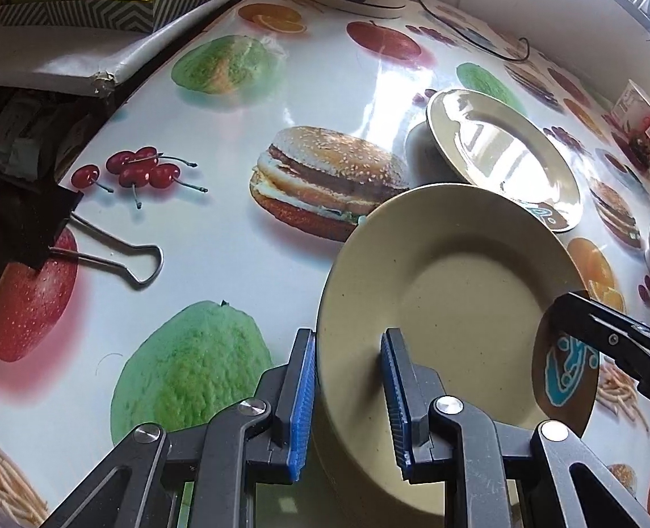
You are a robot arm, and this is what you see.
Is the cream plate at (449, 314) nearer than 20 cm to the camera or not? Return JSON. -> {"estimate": true}
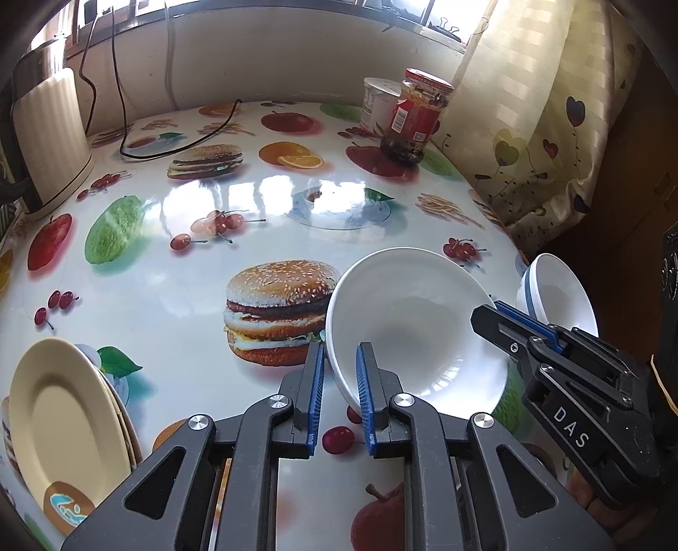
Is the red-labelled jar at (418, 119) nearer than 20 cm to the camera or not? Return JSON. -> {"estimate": false}
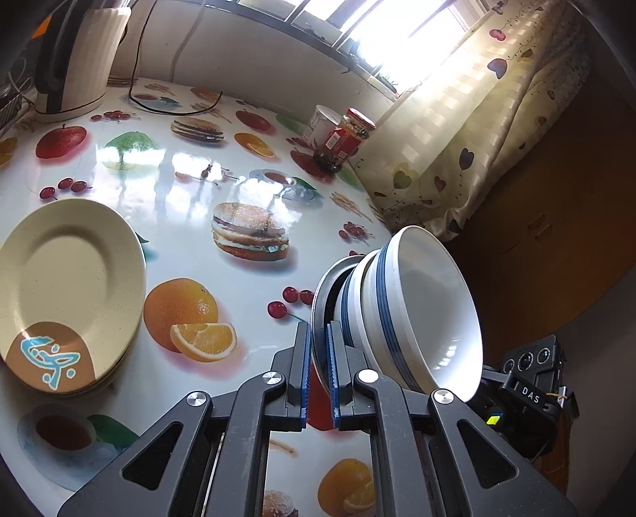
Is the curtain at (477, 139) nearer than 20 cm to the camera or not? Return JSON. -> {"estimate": false}
